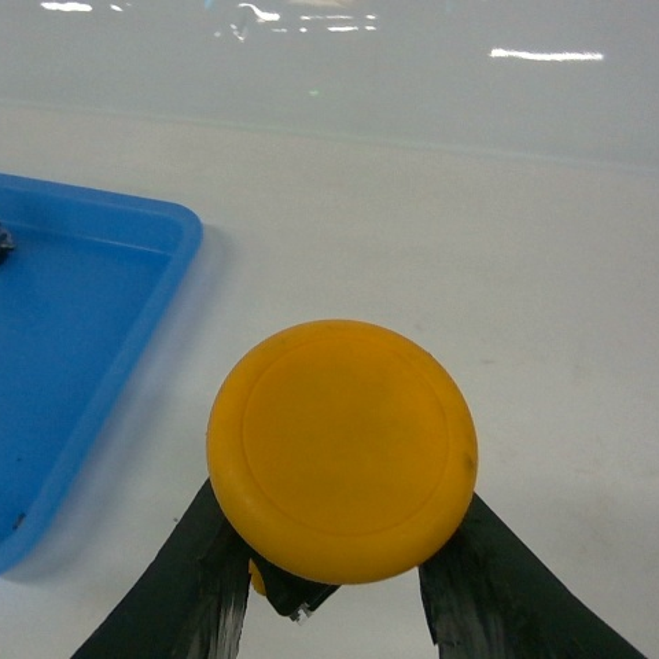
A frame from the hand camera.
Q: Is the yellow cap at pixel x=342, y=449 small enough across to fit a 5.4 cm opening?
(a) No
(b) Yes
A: (b) Yes
